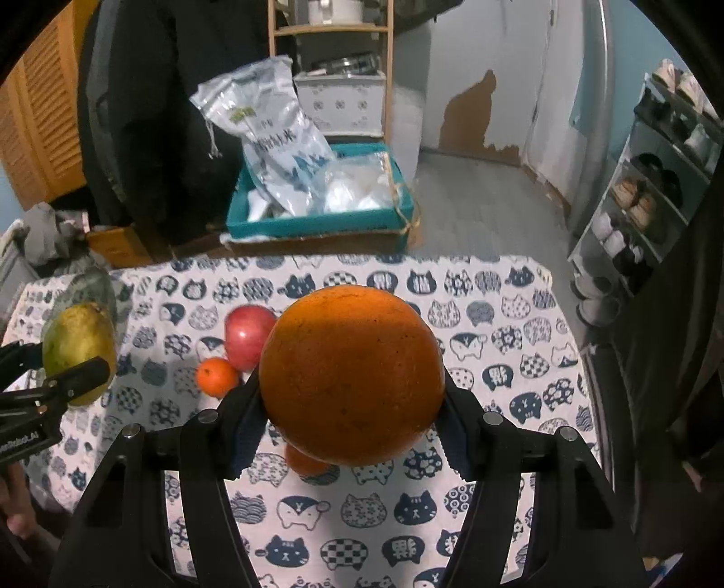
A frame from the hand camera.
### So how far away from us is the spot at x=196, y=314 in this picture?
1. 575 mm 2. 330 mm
2. 330 mm

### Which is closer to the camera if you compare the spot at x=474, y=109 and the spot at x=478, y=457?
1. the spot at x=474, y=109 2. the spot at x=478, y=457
2. the spot at x=478, y=457

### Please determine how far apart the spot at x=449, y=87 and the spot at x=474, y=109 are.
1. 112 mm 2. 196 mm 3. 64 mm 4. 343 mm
2. 196 mm

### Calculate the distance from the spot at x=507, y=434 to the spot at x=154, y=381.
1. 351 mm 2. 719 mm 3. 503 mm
1. 351 mm

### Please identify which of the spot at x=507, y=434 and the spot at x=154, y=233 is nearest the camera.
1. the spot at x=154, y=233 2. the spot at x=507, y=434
2. the spot at x=507, y=434

